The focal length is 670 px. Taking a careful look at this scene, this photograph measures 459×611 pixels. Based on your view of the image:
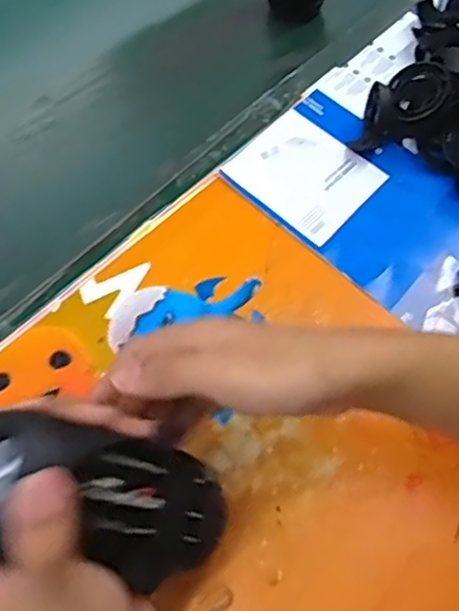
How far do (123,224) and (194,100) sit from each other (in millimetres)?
460

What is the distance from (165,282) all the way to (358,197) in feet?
0.604

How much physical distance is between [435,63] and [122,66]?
0.516 metres

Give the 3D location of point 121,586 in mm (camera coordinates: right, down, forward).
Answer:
(-51, 132, 374)

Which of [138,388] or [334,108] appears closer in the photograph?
[138,388]

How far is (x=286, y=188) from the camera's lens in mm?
591

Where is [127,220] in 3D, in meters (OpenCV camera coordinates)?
(-0.088, -0.076, 0.587)

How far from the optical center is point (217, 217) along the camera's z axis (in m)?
0.587

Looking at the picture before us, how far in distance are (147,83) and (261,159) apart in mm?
432

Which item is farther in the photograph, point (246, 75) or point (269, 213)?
point (246, 75)

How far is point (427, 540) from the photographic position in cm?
47.5

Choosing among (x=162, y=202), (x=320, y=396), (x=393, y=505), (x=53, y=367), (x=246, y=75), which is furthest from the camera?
(x=246, y=75)

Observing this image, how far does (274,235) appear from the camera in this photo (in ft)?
1.877

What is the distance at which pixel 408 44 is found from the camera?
2.105 feet

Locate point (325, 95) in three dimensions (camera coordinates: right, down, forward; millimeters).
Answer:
(95, -208, 637)

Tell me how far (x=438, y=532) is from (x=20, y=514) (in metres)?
0.281

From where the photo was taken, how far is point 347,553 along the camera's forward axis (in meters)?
0.475

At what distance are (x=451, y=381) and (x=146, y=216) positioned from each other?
0.302 meters

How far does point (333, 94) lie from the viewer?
0.649 meters

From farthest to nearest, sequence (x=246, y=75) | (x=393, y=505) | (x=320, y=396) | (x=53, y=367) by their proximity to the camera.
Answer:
1. (x=246, y=75)
2. (x=53, y=367)
3. (x=393, y=505)
4. (x=320, y=396)

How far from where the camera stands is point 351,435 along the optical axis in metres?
0.498

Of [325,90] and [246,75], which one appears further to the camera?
[246,75]

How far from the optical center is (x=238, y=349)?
15.47 inches
